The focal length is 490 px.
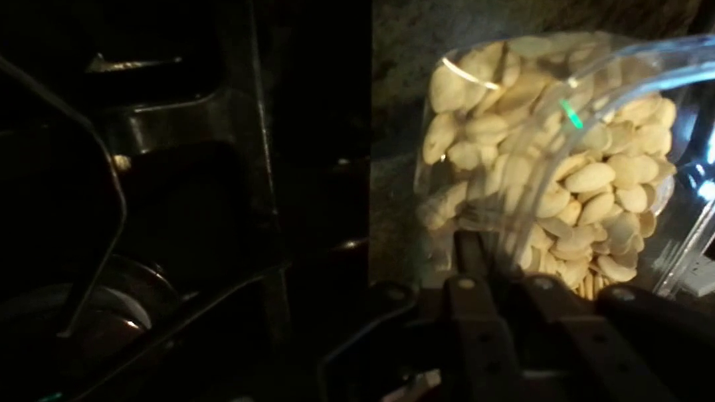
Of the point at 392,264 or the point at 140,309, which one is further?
the point at 392,264

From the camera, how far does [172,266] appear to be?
10.30 inches

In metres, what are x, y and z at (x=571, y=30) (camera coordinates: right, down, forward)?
(0.142, -0.113, 0.320)

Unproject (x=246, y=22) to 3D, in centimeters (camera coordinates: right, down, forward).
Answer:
(-4.2, -6.9, 19.2)

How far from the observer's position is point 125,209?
18.0 cm

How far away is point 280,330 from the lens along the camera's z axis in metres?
0.305

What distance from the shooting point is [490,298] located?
11.7 centimetres

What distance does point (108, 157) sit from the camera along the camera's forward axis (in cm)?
16.9

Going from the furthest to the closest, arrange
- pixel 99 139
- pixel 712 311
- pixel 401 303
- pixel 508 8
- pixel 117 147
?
pixel 712 311
pixel 508 8
pixel 117 147
pixel 99 139
pixel 401 303

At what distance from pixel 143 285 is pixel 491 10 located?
244 millimetres

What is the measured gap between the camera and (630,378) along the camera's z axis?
0.267ft

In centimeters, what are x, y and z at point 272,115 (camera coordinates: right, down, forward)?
(-4.2, -4.2, 24.5)

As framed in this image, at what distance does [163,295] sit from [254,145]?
105 millimetres

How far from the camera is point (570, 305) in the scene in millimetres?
112

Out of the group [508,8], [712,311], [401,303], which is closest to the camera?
[401,303]

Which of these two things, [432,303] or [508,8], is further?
[508,8]

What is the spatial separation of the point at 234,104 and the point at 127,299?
0.396 feet

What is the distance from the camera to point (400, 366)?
121 millimetres

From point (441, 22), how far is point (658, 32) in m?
0.207

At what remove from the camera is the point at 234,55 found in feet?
0.644

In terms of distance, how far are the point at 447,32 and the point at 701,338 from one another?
8.54 inches

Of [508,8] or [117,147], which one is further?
[508,8]

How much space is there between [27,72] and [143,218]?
0.102m
